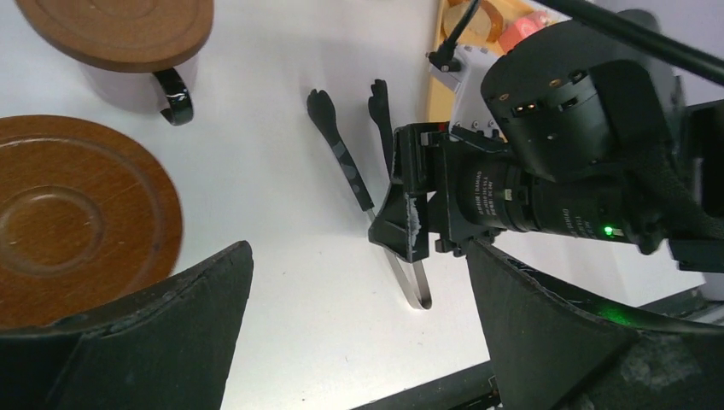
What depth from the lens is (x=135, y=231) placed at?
175mm

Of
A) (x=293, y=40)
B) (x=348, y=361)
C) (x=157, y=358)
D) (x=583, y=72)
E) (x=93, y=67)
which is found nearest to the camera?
(x=157, y=358)

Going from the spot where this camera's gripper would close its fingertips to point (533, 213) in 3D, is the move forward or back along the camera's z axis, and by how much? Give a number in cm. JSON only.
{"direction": "forward", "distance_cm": 6.8}

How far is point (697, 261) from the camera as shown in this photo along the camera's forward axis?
16.4 cm

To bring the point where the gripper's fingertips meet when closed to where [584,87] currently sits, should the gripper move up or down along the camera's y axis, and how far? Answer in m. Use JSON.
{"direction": "up", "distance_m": 0.065}

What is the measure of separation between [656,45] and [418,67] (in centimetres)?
35.3

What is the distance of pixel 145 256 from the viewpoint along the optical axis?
0.173m

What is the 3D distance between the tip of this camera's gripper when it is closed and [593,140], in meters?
0.110

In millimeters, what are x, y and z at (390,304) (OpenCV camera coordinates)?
(26, 94, 351)

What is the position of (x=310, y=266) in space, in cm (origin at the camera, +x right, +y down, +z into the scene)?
(-4.8, 5.4, 33.0)

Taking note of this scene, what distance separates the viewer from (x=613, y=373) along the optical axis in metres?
0.064

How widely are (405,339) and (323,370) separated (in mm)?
84

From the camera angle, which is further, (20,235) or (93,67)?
(93,67)

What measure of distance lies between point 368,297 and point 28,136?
0.265 metres

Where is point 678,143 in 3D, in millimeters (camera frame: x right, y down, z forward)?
(133, -27, 154)

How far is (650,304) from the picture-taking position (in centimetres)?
51.1

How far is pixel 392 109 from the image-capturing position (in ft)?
1.371

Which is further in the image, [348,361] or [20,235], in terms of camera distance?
[348,361]

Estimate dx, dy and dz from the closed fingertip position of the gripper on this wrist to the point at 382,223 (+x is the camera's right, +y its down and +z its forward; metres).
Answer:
(0.018, -0.003, 0.165)

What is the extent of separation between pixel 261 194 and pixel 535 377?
0.279 meters

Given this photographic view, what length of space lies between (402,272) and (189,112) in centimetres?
23.0

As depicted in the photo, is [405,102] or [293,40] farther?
[405,102]

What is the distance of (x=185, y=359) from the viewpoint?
9.2cm

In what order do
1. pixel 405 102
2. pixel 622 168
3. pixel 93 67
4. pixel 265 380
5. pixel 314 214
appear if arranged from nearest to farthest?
pixel 622 168, pixel 93 67, pixel 265 380, pixel 314 214, pixel 405 102

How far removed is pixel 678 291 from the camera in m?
0.545

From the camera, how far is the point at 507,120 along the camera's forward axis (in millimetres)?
166

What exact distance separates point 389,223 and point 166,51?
0.200 m
